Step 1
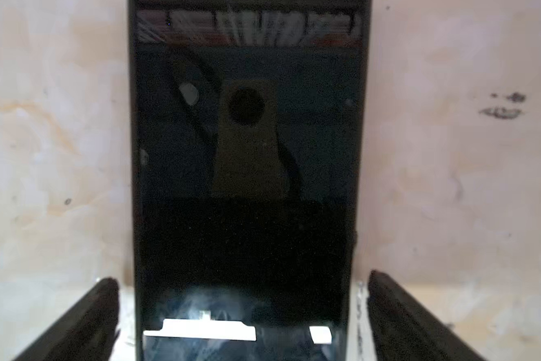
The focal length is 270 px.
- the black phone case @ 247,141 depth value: 90 millimeters.
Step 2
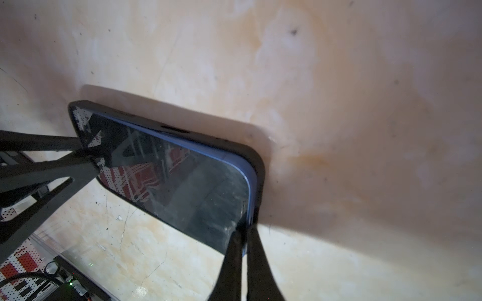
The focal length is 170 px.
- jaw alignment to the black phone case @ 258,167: Right 8 millimeters, up 44 millimeters.
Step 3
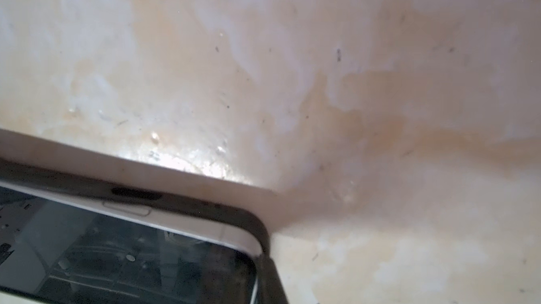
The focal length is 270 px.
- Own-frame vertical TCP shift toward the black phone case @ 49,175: Up.
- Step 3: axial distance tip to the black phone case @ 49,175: 24 millimeters.
